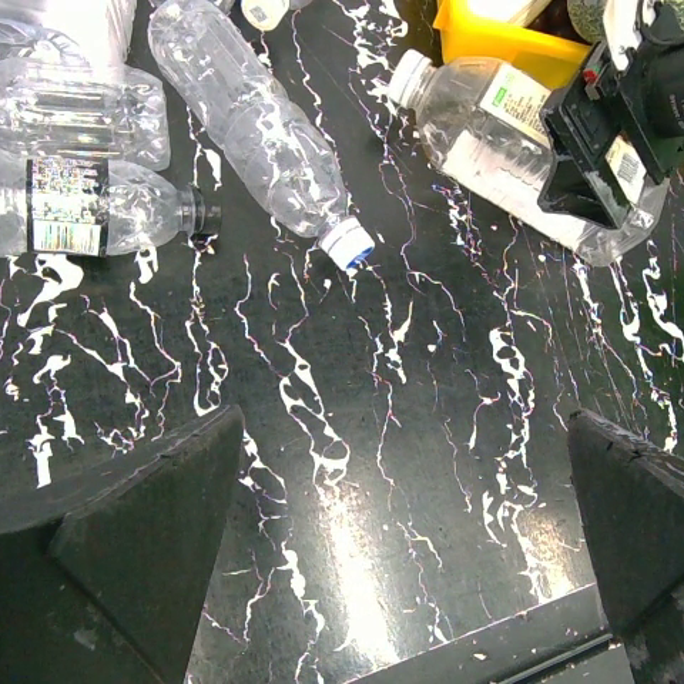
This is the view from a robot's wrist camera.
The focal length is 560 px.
Q1. gripper to the dark label located at (67, 188): go left or go right? Tell me briefly.
A1. Should be left.

Q2. Operator question: is the bottle located at (91, 207) to the gripper's left in this view? Reply YES or NO.
A2. YES

Q3. How far forward is the white cap located at (345, 242), measured from the fingertips along where the gripper points? Answer in a sentence.
A3. I'd say 0.21 m.

